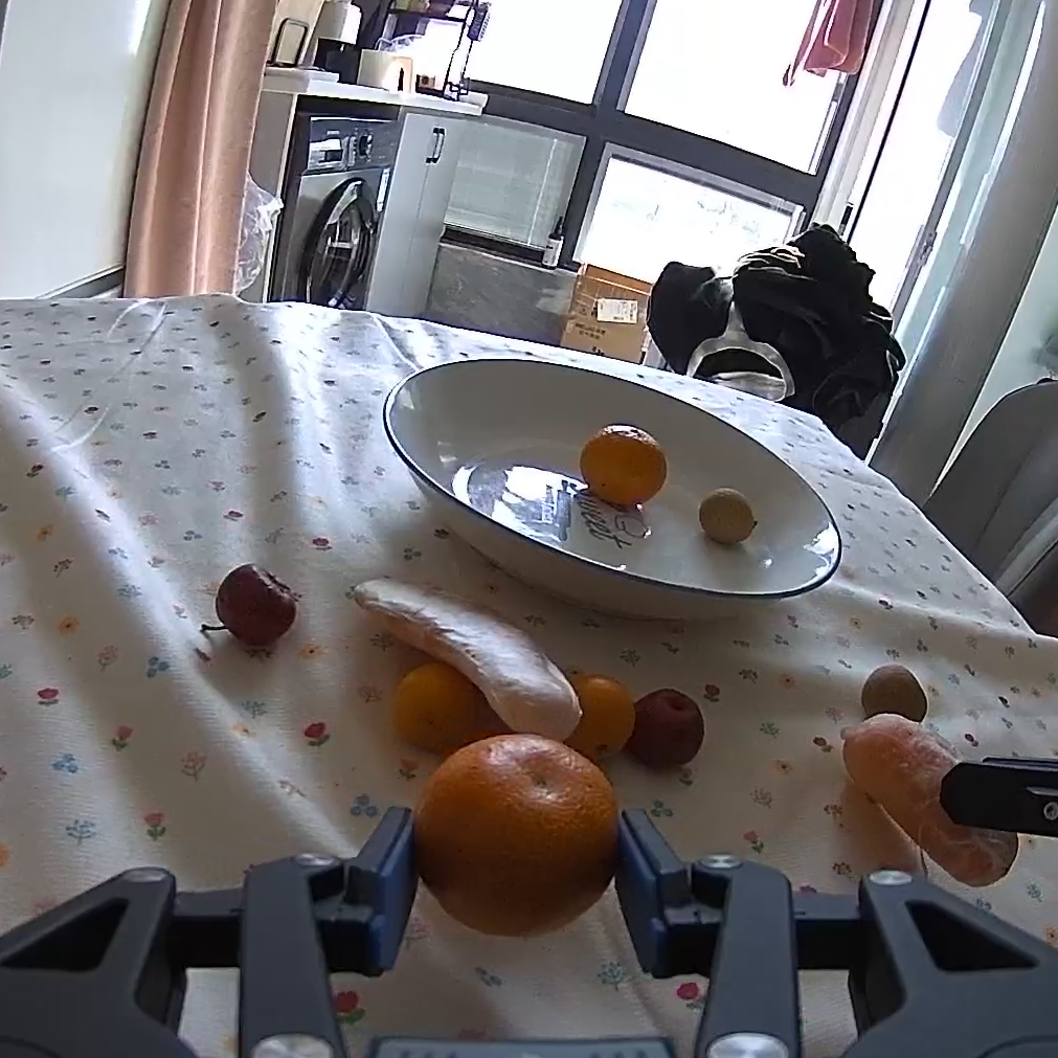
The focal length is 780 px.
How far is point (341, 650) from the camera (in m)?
0.246
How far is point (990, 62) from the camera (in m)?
1.047
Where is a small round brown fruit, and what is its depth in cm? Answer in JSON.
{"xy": [666, 736], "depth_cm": 23.7}
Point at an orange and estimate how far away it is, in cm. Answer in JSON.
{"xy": [515, 820], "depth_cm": 13.1}
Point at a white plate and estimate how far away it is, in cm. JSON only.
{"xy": [491, 437], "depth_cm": 37.0}
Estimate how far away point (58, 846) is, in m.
0.165
